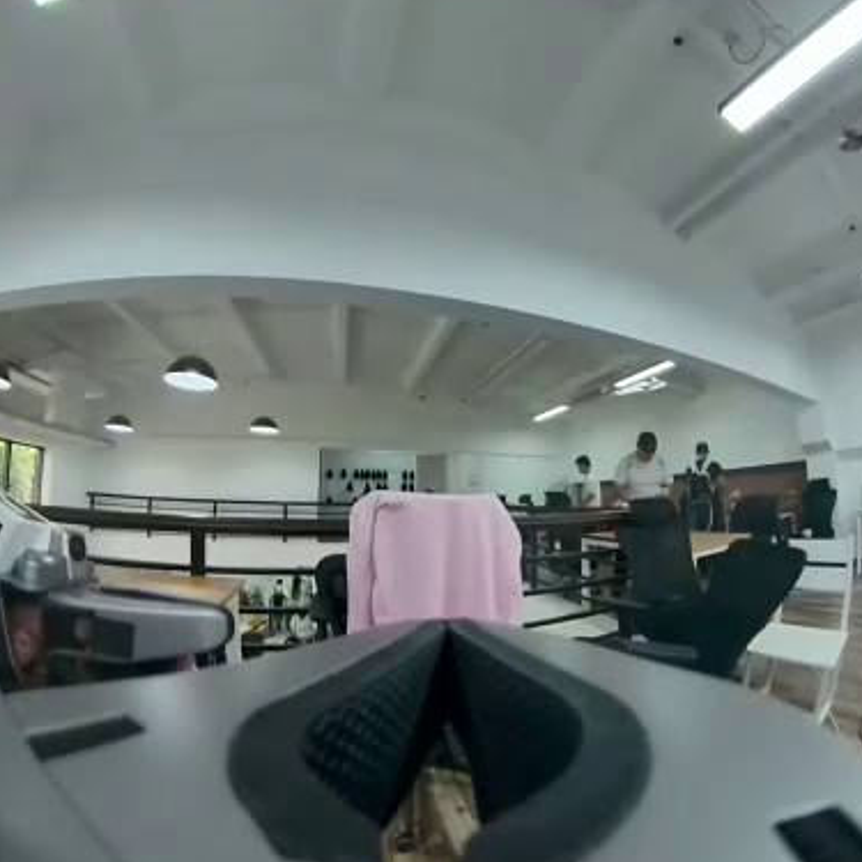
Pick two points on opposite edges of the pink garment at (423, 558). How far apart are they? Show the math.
Physical span ~ 38.0 cm
Opposite edges: (347, 562), (519, 555)
Span in pixels = sqrt((519 - 347)**2 + (562 - 555)**2) = 172 px
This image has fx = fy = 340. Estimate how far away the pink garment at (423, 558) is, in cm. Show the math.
Depth = focal length * physical span / span in pixels = 340 * 38.0 / 172 = 75.1 cm
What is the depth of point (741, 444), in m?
4.507
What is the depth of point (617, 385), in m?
5.645
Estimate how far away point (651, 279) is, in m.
2.474
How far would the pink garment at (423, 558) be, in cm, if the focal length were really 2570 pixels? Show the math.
Depth = focal length * physical span / span in pixels = 2570 * 38.0 / 172 = 567.8 cm
